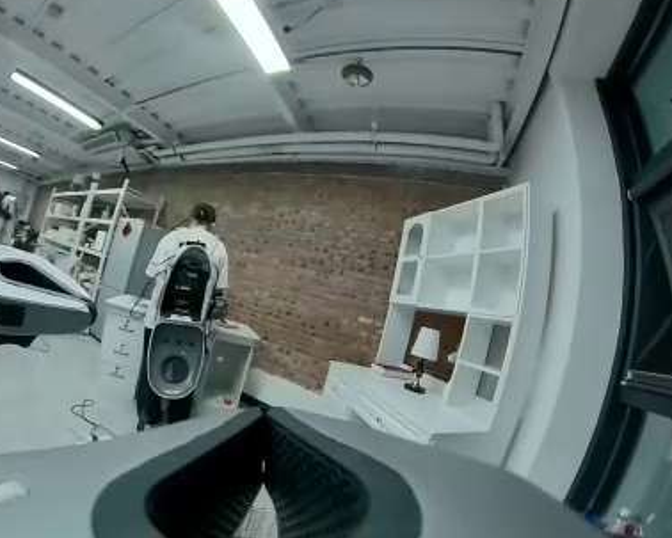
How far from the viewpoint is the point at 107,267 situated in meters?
2.285

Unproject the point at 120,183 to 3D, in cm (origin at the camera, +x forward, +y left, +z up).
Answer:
(332.6, 335.6, 143.7)

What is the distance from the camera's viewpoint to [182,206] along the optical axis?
114.40 inches

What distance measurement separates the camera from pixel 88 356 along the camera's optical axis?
1.800m

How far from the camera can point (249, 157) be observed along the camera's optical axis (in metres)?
2.603

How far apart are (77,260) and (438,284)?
389.5 centimetres

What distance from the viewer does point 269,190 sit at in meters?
2.646

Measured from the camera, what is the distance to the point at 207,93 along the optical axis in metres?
2.152

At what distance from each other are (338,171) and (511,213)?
1.544 metres

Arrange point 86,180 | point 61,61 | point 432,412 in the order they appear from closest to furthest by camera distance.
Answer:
point 432,412, point 61,61, point 86,180

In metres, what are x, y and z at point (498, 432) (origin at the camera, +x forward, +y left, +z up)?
(1.059, -0.756, -0.700)

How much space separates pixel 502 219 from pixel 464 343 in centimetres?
71.0

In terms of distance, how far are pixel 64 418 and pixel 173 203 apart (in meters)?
2.718

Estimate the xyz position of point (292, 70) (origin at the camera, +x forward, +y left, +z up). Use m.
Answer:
(1.832, 0.264, 1.553)

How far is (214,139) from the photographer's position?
2.953 metres

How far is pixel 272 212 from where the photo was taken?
259.2cm

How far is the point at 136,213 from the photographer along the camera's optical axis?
304.9 centimetres

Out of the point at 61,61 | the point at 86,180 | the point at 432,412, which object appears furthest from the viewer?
the point at 86,180

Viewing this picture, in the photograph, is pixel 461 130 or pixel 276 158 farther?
pixel 276 158

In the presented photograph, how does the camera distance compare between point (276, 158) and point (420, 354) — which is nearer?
point (420, 354)

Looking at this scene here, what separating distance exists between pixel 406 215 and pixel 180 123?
2.724 metres

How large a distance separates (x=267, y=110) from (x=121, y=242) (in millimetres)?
2074

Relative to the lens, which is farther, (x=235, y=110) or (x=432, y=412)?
(x=235, y=110)
